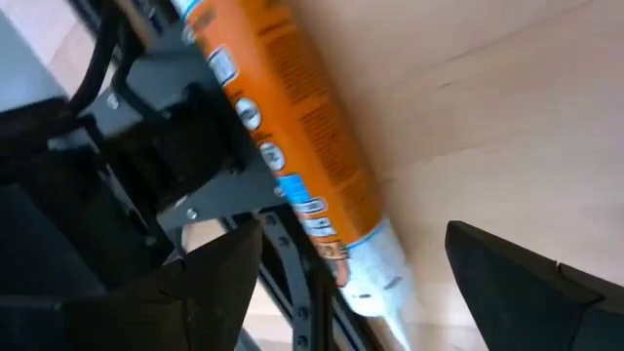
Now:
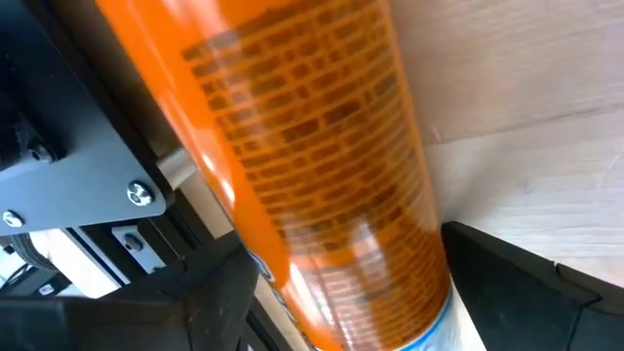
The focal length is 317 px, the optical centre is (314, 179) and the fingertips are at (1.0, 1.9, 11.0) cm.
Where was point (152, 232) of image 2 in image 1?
[285, 213]
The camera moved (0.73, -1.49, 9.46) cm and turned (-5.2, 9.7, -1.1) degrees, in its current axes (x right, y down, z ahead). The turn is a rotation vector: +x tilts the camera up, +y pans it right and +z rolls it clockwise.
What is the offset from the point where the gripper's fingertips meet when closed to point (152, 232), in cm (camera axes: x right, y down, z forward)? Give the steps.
In image 1: (285, 213)
Lens distortion: small
Without the rotation = (285, 213) rotated by (5.2, -9.7, 1.1) degrees = (229, 184)
Disparity in x = 229 − 152 = 77 px
Pixels from centre = 229 − 314 = -85 px
Depth = (focal length × move right − pixels from centre × move ahead) / disparity = (317 × 0.73 − (-85) × 9.46) / 77 = (231.41 − (-804.1)) / 77 = 1035.51 / 77 = 13.4 cm
Right of the camera = (x − centre x) × depth / focal length = (152 − 314) × 13.4 / 317 = -6.8 cm
Down from the camera = (y − centre y) × depth / focal length = (232 − 179) × 13.4 / 317 = 2.2 cm
From the fingertips = (right, down, depth) − fingertips = (-6.8, 2.2, 13.4) − (1.0, 1.9, 11.0) = (-7.8, 0.3, 2.4) cm
Between the fingers? no
